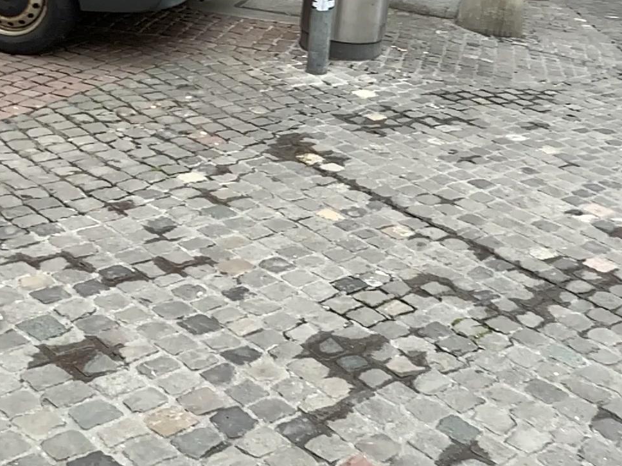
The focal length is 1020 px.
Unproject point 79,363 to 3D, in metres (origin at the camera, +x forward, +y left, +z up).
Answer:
(2.69, 0.59, -0.33)

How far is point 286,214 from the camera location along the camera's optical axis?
373 centimetres

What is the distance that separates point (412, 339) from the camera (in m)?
2.94

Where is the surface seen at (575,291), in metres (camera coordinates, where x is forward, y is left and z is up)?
(3.29, -0.86, -0.19)

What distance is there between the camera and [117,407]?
2524 millimetres

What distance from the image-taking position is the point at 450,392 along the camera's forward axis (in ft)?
8.83

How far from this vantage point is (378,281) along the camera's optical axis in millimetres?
3266

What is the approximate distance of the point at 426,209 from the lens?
3852 mm

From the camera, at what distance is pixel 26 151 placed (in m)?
4.09

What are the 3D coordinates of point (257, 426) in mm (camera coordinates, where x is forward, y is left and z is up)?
(2497, 126, -462)

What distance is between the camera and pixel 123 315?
116 inches

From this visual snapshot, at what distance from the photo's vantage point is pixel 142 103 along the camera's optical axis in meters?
4.82
